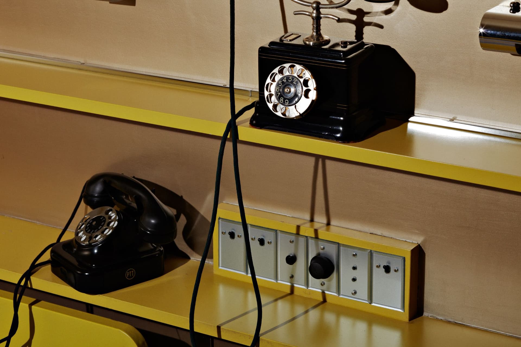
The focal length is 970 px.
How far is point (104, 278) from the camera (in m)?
1.47
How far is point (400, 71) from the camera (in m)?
1.36
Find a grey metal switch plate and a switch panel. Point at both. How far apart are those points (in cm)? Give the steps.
Grey metal switch plate: pixel (388, 280), depth ~ 139.3 cm
Switch panel: pixel (320, 261), depth ~ 142.2 cm
Offset across the image ~ 10.0 cm
Depth offset = 142.2 - 139.3 = 2.9 cm
Straight-line distance = sqrt(offset across the image**2 + depth offset**2) = sqrt(10.0**2 + 2.9**2) = 10.4 cm
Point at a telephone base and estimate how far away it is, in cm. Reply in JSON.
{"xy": [321, 124], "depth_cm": 133.0}
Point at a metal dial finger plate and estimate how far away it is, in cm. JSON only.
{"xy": [290, 90], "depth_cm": 132.8}
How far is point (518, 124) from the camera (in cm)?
131.0
